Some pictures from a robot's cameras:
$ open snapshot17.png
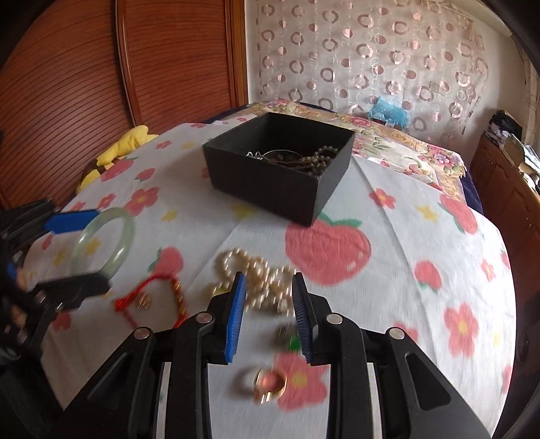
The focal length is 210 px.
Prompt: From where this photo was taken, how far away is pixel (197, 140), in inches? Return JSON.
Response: {"answer_in": 13.4}

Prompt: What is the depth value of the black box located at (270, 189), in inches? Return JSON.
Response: {"answer_in": 7.3}

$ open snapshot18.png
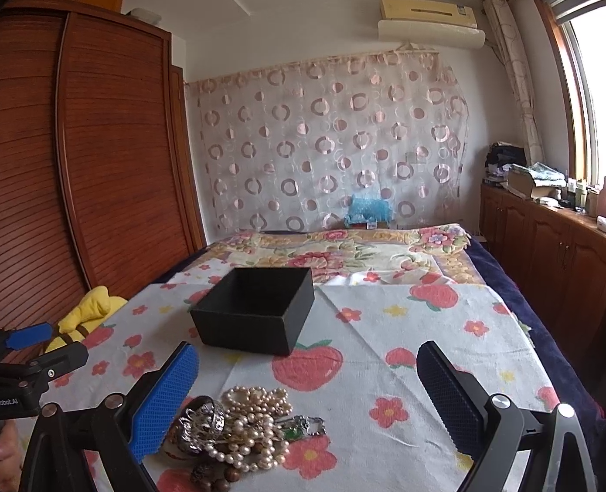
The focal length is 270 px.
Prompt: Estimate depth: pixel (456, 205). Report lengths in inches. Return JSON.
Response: {"answer_in": 77.0}

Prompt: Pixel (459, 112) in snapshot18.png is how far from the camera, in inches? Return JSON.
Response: {"answer_in": 66.9}

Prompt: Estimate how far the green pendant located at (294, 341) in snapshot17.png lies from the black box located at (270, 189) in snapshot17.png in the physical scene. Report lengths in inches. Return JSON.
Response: {"answer_in": 5.0}

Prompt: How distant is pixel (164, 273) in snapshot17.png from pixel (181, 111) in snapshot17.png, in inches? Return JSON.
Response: {"answer_in": 40.7}

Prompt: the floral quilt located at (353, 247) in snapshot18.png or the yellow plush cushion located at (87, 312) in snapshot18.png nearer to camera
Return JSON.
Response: {"answer": "yellow plush cushion"}

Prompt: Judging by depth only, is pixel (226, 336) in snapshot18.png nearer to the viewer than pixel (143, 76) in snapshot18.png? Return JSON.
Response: {"answer": true}

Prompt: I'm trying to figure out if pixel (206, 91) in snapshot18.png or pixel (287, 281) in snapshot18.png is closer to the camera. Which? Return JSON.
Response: {"answer": "pixel (287, 281) in snapshot18.png"}

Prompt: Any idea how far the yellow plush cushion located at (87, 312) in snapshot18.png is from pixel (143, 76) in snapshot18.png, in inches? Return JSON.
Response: {"answer_in": 45.5}

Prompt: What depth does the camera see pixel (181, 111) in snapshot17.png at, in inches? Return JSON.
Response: {"answer_in": 34.9}

